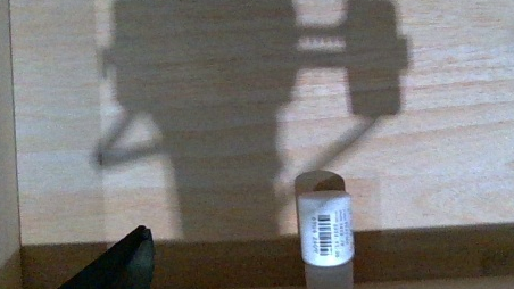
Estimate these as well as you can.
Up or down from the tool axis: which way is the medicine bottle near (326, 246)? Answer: down
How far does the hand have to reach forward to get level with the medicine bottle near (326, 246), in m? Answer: 0.107 m
